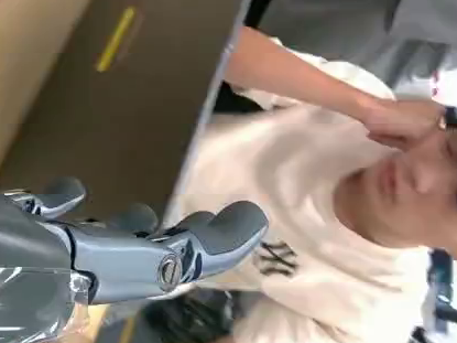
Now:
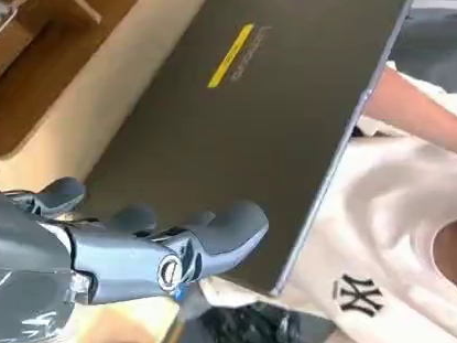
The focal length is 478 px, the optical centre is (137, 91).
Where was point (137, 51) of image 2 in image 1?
[28, 47]
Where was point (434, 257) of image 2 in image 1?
[334, 210]
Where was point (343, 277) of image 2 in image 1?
[260, 245]
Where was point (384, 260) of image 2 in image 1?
[294, 222]
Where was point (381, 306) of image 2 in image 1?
[296, 264]
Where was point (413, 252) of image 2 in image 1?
[316, 209]
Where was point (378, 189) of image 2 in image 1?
[281, 157]
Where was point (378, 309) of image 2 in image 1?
[294, 268]
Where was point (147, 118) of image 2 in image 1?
[44, 110]
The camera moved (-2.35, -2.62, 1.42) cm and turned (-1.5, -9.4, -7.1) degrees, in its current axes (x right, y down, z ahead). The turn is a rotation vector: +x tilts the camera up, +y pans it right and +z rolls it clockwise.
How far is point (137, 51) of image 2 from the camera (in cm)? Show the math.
Same point in image 1: (28, 47)
Lens distortion: small
Without the rotation = (28, 47) rotated by (1.5, 9.4, 7.1) degrees = (115, 27)
Shift in y = 27 - 51 = -24 px
Pixels from centre = 27 - 91 = -64 px
Depth = (focal length * move down - pixels from centre * move ahead) / shift = (478 * (-2.62) - (-64) * 1.42) / (-24) = (-1252.36 - (-90.88)) / (-24) = -1161.48 / (-24) = 48.4 cm
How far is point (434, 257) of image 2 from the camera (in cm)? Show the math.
Same point in image 1: (334, 210)
Lens distortion: small
Without the rotation = (334, 210) rotated by (1.5, 9.4, 7.1) degrees = (414, 236)
Shift in y = 236 - 257 = -21 px
Pixels from centre = 236 - 91 = 145 px
Depth = (focal length * move down - pixels from centre * move ahead) / shift = (478 * (-2.62) - 145 * 1.42) / (-21) = (-1252.36 - 205.9) / (-21) = -1458.26 / (-21) = 69.4 cm
